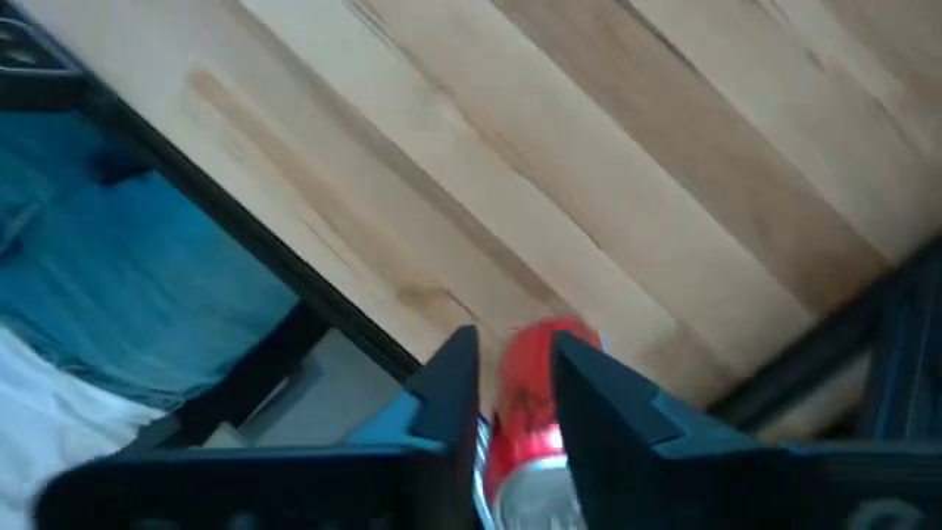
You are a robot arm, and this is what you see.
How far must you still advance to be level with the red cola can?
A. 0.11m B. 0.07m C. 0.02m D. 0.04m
D. 0.04m
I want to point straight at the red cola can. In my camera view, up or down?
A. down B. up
A. down
